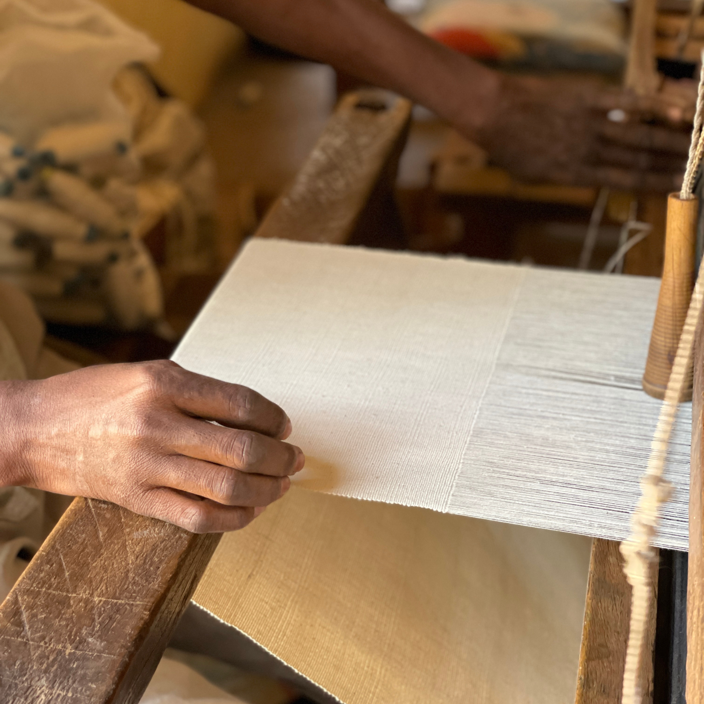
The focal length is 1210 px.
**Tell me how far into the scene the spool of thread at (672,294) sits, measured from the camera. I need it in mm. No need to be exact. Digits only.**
790

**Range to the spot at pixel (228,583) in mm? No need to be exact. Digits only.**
817

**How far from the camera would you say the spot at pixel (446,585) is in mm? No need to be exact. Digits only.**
917

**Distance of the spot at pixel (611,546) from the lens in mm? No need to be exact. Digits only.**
758

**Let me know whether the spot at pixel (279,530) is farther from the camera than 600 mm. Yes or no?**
yes

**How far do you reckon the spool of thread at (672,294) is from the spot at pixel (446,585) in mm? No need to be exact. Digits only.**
285

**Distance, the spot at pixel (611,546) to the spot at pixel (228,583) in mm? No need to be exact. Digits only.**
255

